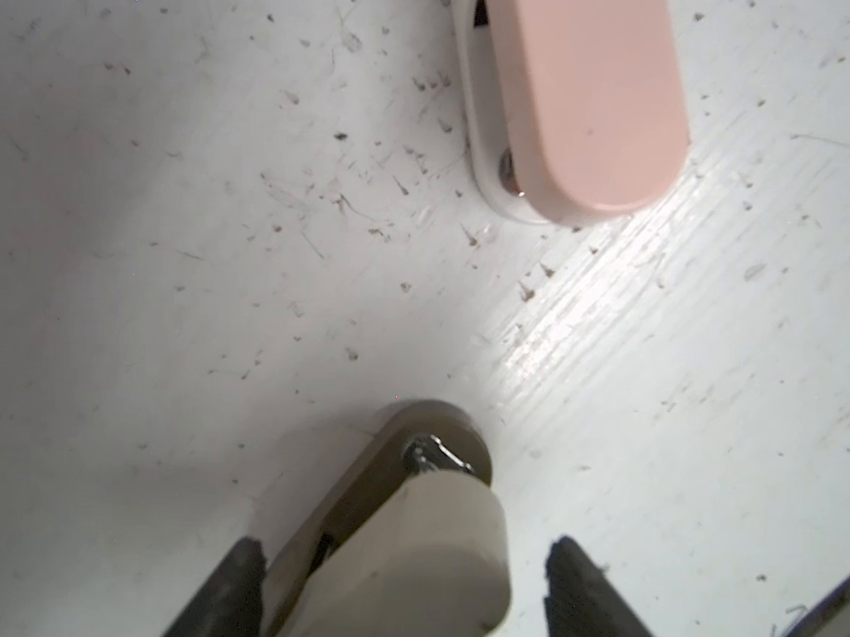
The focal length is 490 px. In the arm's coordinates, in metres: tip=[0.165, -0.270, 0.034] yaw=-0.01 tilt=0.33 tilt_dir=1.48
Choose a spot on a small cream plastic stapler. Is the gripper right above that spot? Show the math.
Small cream plastic stapler: at (387, 597)
Going straight down, the gripper lands at: (397, 566)
Offset right in the image ~ -0.002 m
Offset up in the image ~ 0.002 m
Image right, in the arm's axes = (cos(yaw), sin(yaw)) = (cos(-0.01), sin(-0.01)) = (1.000, -0.010)
Image up, in the arm's axes = (-sin(yaw), cos(yaw)) = (0.010, 1.000)
Move = offset right * image right + offset up * image up = -0.002 * (1.000, -0.010) + 0.002 * (0.010, 1.000) = (-0.002, 0.002) m
New position = tip + move = (0.165, -0.270) + (-0.002, 0.002) = (0.163, -0.268) m
Distance to move = sqrt((-0.002)**2 + 0.002**2) = 0.003 m
Lined up (within 0.02 m)? 0.003 < 0.02, so yes
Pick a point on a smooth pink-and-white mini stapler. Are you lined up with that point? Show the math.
Smooth pink-and-white mini stapler: at (577, 27)
Going straight down, the gripper lands at: (397, 566)
Offset right in the image ~ 0.025 m
Offset up in the image ~ 0.087 m
Image right, in the arm's axes = (cos(yaw), sin(yaw)) = (cos(-0.01), sin(-0.01)) = (1.000, -0.010)
Image up, in the arm's axes = (-sin(yaw), cos(yaw)) = (0.010, 1.000)
Move = offset right * image right + offset up * image up = 0.025 * (1.000, -0.010) + 0.087 * (0.010, 1.000) = (0.026, 0.087) m
New position = tip + move = (0.165, -0.270) + (0.026, 0.087) = (0.191, -0.183) m
Distance to move = sqrt(0.026**2 + 0.087**2) = 0.091 m
Lined up (within 0.02 m)? 0.091 >= 0.02, so no
